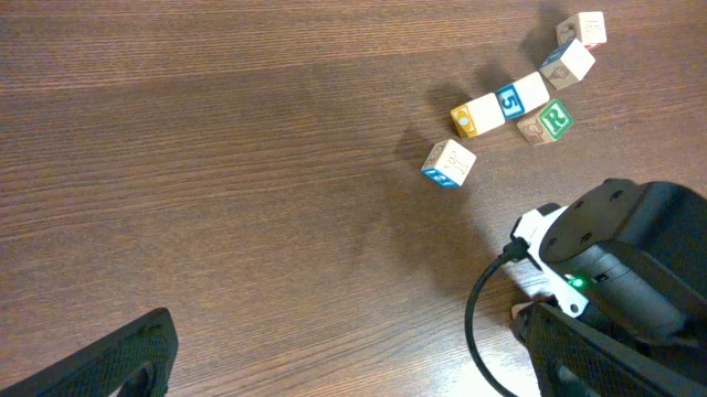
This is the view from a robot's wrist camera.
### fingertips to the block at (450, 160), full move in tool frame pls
8.3 cm to the right, 3.4 cm down, 22.2 cm forward

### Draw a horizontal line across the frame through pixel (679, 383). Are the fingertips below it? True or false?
false

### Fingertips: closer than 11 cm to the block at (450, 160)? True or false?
false

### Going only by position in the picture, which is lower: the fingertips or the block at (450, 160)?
the fingertips

